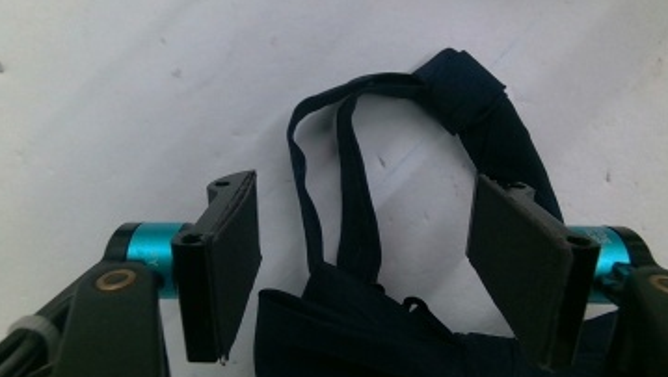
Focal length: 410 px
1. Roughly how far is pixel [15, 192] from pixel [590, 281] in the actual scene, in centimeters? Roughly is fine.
about 15 cm
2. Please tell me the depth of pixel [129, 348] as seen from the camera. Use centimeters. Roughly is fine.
about 5 cm
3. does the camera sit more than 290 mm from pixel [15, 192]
no
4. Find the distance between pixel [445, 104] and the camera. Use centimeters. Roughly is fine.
about 12 cm
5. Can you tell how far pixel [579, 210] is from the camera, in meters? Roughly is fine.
about 0.13 m
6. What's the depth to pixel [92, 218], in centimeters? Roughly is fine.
about 12 cm
